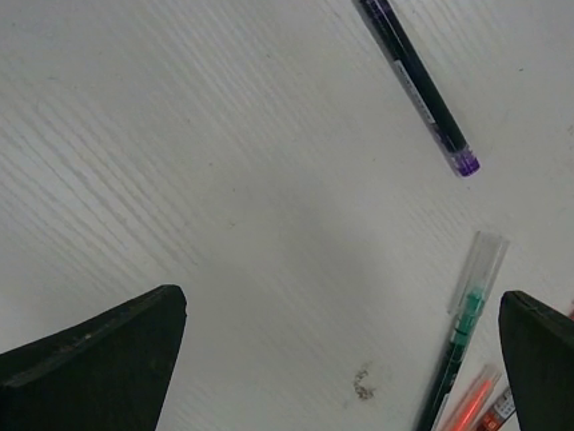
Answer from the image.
Does the distance between the purple-ended dark pen at (397,44) and the gripper's forward line stay within 1 cm? -> no
Quick check: is the green-tipped pen at (450,379) to the left of the end effector? -> no
If the robot picked up the purple-ended dark pen at (397,44), which way would it have to carry it in the image to reach the green-tipped pen at (450,379), down or up? -> down
